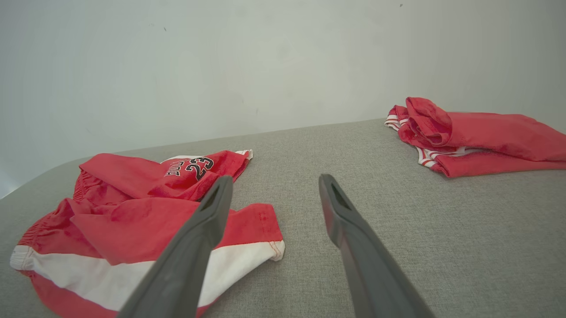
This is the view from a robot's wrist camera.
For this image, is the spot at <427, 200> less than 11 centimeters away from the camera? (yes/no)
No
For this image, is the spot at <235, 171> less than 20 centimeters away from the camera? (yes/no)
No
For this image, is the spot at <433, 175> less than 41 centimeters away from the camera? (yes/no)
Yes
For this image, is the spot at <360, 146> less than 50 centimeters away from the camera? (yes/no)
Yes
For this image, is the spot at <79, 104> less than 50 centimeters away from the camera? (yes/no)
No
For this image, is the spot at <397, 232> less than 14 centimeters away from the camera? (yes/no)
No
